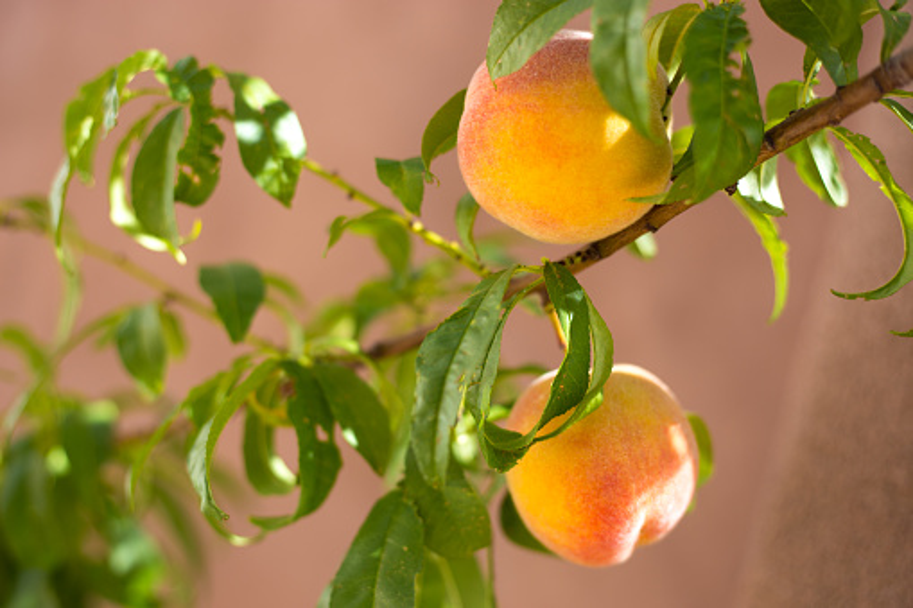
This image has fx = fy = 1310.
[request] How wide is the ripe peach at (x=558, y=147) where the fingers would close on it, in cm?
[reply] Probably around 6.9 centimeters.
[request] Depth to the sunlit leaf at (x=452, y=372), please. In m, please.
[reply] I'd estimate 0.411 meters.
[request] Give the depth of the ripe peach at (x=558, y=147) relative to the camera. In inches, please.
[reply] Around 16.5 inches.
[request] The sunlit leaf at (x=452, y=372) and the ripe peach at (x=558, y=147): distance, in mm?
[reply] They're about 79 millimeters apart.
